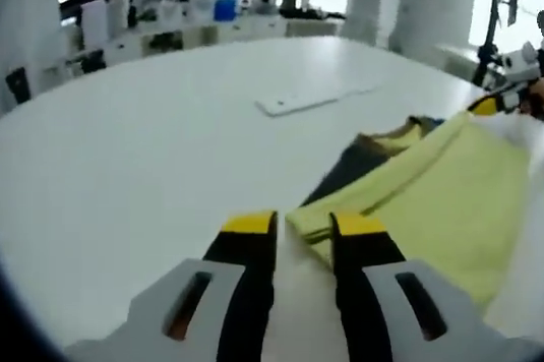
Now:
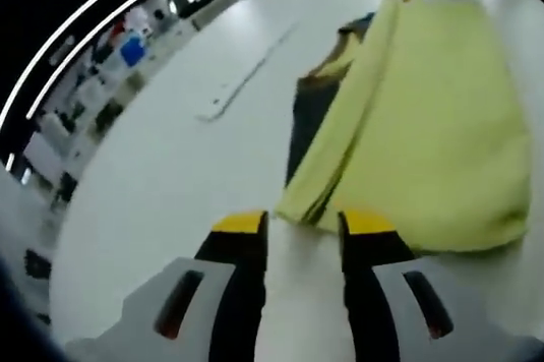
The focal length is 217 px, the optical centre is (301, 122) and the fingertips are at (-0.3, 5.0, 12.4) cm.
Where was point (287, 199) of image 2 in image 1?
[300, 214]
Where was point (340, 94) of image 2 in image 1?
[385, 165]
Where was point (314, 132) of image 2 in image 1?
[350, 181]
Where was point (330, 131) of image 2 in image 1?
[365, 187]
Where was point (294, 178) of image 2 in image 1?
[314, 203]
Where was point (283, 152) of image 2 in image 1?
[315, 178]
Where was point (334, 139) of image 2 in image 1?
[363, 194]
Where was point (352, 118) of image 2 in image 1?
[385, 188]
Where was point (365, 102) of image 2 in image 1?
[401, 182]
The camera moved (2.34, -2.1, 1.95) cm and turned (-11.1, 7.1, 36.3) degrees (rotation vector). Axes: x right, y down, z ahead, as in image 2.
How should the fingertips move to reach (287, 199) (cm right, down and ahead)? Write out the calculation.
In image 1: (300, 214)
Lens distortion: small
With the camera's turn undone = (300, 214) rotated by (11.1, -7.1, -36.3) degrees = (314, 162)
Shift in y = 162 - 199 = -37 px
Pixels from centre = 162 - 122 = 40 px
Depth = (focal length * move down - pixels from centre * move ahead) / shift = (217 * (-2.1) - 40 * 1.95) / (-37) = (-455.7 - 78) / (-37) = -533.7 / (-37) = 14.4 cm
Right of the camera ≈ -1.0 cm
Down from the camera ≈ 5.4 cm
From the fingertips = (right, down, depth) - fingertips = (-1.0, 5.4, 14.4) - (-0.3, 5.0, 12.4) = (-0.7, 0.4, 2.0) cm
Between the fingers? no
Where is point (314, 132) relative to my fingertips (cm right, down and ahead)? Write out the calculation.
In image 1: (350, 181)
Lens distortion: small
With the camera's turn undone = (350, 181) rotated by (11.1, -7.1, -36.3) degrees = (335, 109)
Shift in y = 109 - 132 = -23 px
Pixels from centre = 109 - 122 = -13 px
Depth = (focal length * move down - pixels from centre * move ahead) / shift = (217 * (-2.1) - (-13) * 1.95) / (-23) = (-455.7 - (-25.35)) / (-23) = -430.35 / (-23) = 18.7 cm
Right of the camera = (x - centre x) * depth / focal length = (314 - 301) * 18.7 / 217 = 1.1 cm
Down from the camera = (y - centre y) * depth / focal length = (132 - 122) * 18.7 / 217 = 0.9 cm
From the fingertips = (right, down, depth) - fingertips = (1.1, 0.9, 18.7) - (-0.3, 5.0, 12.4) = (1.4, -4.1, 6.3) cm
Between the fingers? no
